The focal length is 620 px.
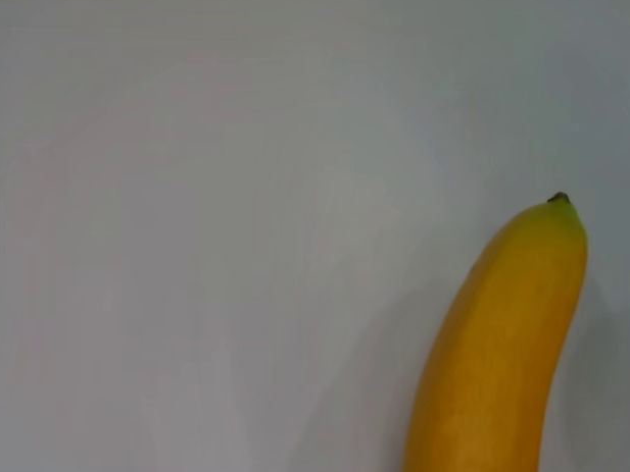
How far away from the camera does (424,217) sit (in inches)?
10.67

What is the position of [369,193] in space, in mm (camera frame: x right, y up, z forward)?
(24, 19, 279)

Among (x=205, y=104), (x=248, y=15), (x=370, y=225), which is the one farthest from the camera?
(x=248, y=15)

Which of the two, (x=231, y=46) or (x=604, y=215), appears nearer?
(x=604, y=215)

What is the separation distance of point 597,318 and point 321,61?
0.186m

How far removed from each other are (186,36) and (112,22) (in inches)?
1.54

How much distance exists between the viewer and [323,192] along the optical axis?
0.909 feet

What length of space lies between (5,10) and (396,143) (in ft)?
0.719

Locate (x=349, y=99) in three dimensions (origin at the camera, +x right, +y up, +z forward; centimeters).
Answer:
(1.8, 6.9, 31.5)

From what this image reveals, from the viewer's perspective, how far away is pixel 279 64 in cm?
32.8

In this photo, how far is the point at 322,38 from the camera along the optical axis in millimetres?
344

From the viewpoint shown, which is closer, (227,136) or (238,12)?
(227,136)

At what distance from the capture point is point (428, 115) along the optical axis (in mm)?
312

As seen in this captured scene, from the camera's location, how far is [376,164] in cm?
29.0

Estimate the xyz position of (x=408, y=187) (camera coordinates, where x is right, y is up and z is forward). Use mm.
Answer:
(43, 22, 283)

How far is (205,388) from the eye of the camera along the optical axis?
21.3 cm

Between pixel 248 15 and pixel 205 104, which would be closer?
pixel 205 104

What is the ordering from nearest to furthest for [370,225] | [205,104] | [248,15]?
[370,225]
[205,104]
[248,15]

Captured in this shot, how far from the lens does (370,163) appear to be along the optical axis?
0.951 ft

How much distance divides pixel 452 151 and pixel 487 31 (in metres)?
0.100

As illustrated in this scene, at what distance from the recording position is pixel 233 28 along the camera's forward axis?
34.2cm

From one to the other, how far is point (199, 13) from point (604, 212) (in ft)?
0.762

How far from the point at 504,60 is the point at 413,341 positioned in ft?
0.609
